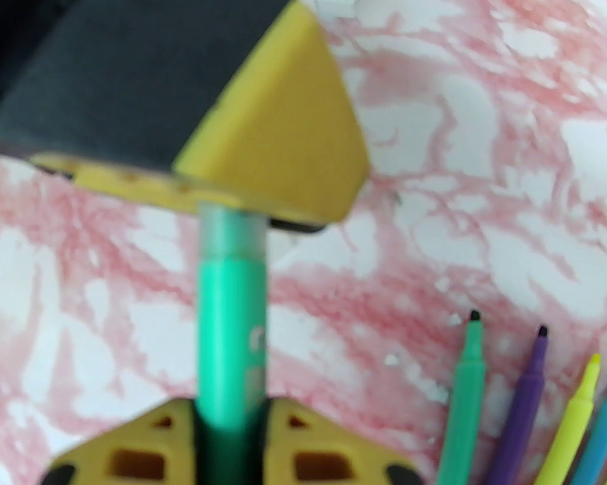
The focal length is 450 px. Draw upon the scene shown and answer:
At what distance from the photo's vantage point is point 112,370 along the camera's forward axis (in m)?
0.222

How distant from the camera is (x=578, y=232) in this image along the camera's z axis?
0.209m

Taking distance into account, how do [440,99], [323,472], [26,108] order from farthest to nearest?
[440,99] → [323,472] → [26,108]

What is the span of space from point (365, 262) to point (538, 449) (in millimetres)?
138

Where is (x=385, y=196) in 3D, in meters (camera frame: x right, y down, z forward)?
(0.045, -0.025, 0.239)

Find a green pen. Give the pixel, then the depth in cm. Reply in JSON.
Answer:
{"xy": [232, 344], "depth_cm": 8.3}

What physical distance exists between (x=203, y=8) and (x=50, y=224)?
268mm

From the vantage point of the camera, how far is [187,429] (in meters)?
0.076

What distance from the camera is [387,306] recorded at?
0.703 ft

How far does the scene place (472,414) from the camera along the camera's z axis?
17.5 cm

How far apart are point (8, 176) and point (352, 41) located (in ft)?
0.968

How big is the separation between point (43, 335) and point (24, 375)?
31 millimetres

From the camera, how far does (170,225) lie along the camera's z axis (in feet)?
0.835

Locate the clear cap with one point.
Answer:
(232, 231)

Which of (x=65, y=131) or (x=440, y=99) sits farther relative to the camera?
(x=440, y=99)

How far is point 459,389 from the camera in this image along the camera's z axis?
18.3cm

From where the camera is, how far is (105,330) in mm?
232

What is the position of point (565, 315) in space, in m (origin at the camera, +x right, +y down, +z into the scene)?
(0.138, 0.040, 0.194)

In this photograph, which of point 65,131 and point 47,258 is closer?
point 65,131
